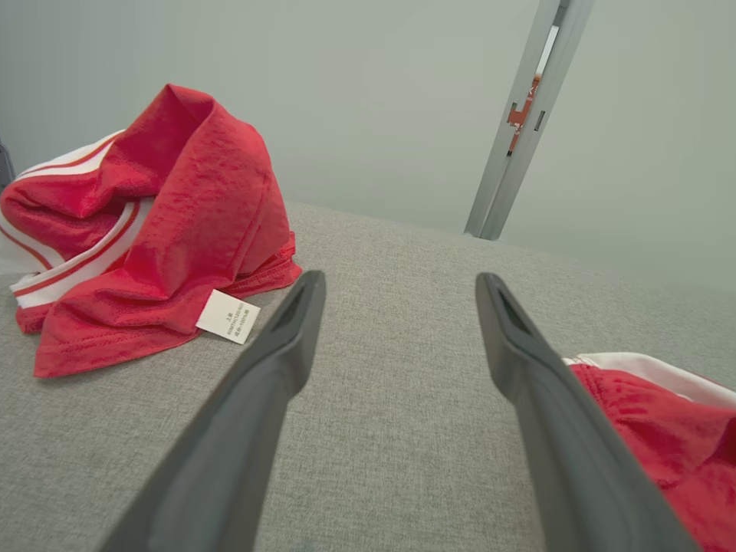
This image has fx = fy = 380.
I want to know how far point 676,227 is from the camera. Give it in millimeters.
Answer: 709 millimeters
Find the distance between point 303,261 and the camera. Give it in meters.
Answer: 0.33 meters
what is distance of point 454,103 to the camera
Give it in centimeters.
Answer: 63 centimeters
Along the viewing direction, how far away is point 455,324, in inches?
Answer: 11 inches
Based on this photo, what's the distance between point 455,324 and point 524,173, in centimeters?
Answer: 51 centimeters
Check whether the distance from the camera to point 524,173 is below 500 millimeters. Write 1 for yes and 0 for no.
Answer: 0
